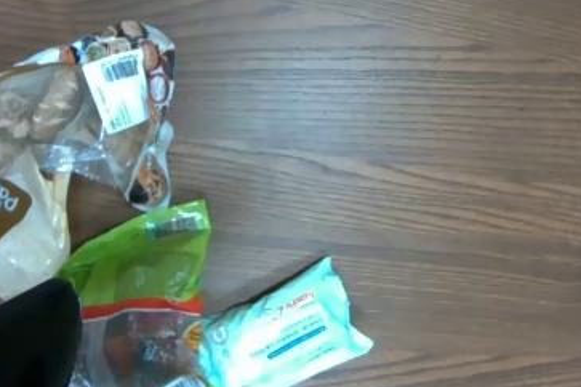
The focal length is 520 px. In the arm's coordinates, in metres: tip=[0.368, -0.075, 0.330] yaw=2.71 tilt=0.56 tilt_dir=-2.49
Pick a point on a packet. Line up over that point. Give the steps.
Packet: at (277, 339)
Going straight down, the gripper lands at: (227, 181)
Offset right in the picture ≈ 0.037 m
Offset up in the picture ≈ -0.121 m
Picture right, in the arm's axes = (cos(yaw), sin(yaw)) = (cos(2.71), sin(2.71)) = (-0.908, 0.418)
Picture up, in the arm's axes = (-sin(yaw), cos(yaw)) = (-0.418, -0.908)
Move = offset right × picture right + offset up × picture up = 0.037 × (-0.908, 0.418) + (-0.121) × (-0.418, -0.908) = (0.017, 0.125) m
New position = tip + move = (0.368, -0.075) + (0.017, 0.125) = (0.385, 0.050) m
Distance to move = √(0.017² + 0.125²) = 0.126 m
Already lined up (within 0.02 m)? 0.126 ≥ 0.02, so no
